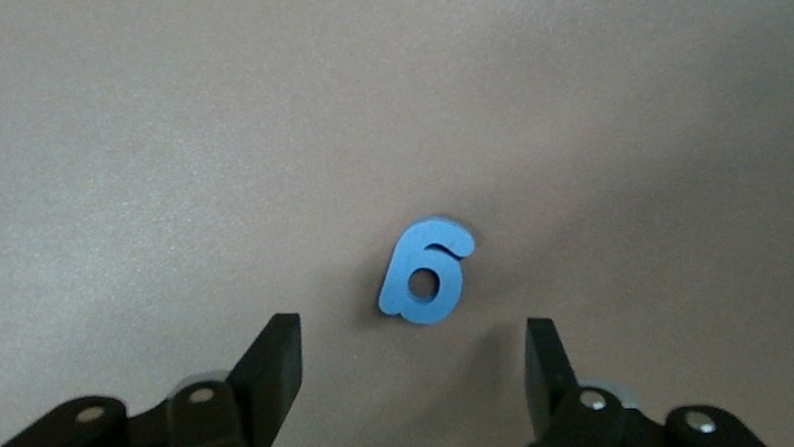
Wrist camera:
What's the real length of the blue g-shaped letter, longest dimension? Roughly 34 millimeters at its longest.
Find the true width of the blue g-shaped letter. Somewhere near 23 millimeters.
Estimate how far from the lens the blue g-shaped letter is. 169 millimeters.
